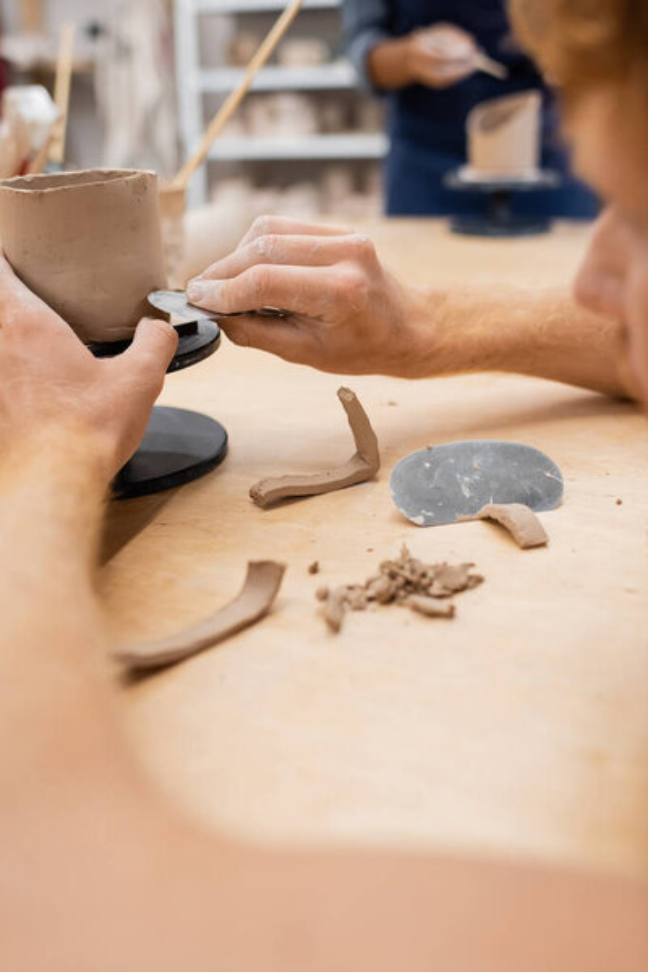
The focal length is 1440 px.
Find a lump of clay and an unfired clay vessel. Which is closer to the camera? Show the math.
Lump of clay: at (214, 624), depth ≈ 71.4 cm
Unfired clay vessel: at (504, 136), depth ≈ 160.3 cm
Depths: 71.4 < 160.3
Closer: lump of clay
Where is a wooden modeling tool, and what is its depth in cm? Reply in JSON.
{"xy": [60, 102], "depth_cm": 130.3}
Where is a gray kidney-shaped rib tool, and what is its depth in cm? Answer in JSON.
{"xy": [473, 480], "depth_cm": 83.5}
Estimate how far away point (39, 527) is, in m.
0.690
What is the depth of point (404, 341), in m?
0.914
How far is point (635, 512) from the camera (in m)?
0.813
